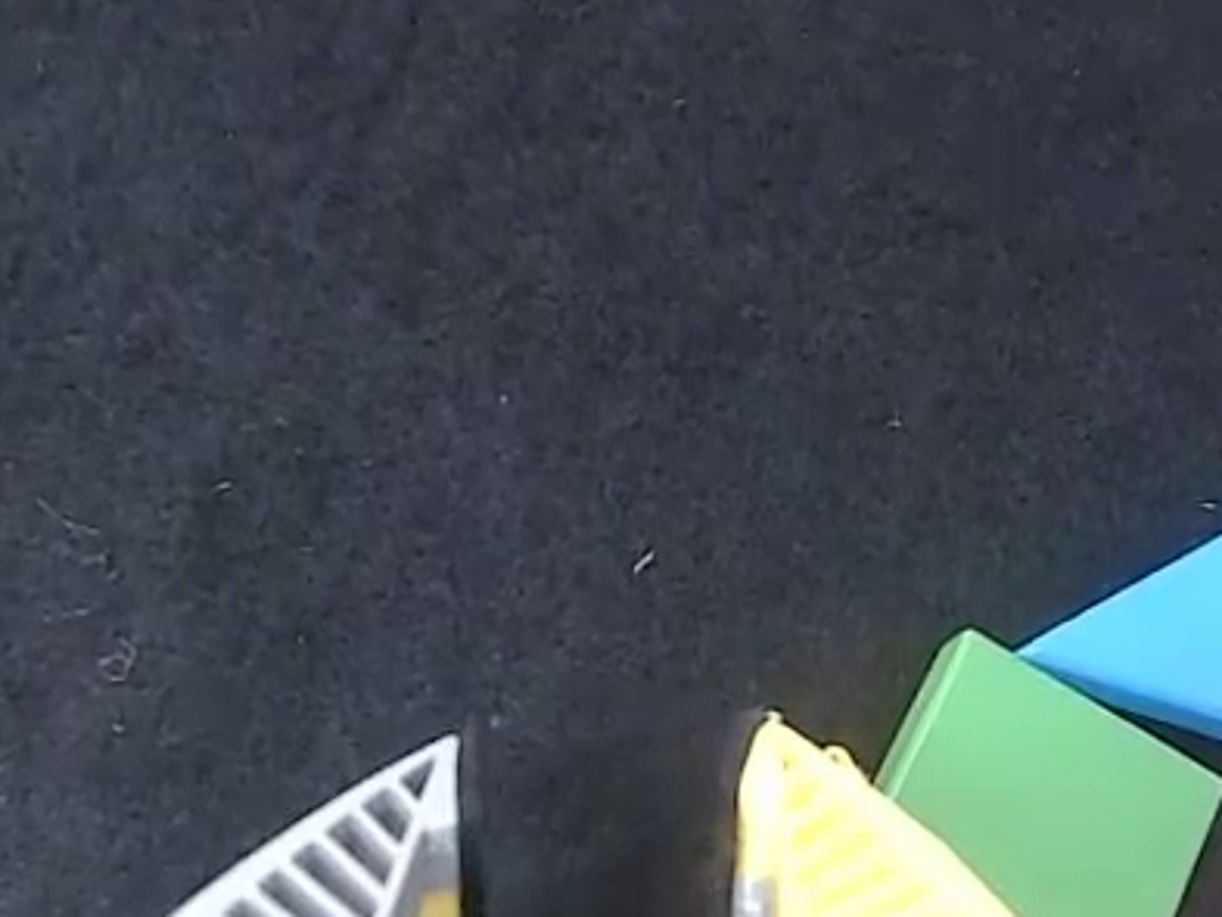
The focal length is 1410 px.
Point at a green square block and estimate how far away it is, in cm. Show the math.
Location: (1077, 819)
Opposite edges: (896, 736), (1176, 903)
Size in the image = sqrt((1176 - 896)^2 + (903 - 736)^2) = 326 px
True size ≈ 3.5 cm
Distance = focal length * true size / size in the image = 1410 * 3.5 / 326 = 15.1 cm
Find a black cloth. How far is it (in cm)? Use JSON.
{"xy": [234, 309], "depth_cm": 17.8}
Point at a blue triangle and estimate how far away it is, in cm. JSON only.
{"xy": [1195, 648], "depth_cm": 17.2}
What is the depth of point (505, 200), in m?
0.187
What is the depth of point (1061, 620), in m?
0.178
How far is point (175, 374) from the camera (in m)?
0.174
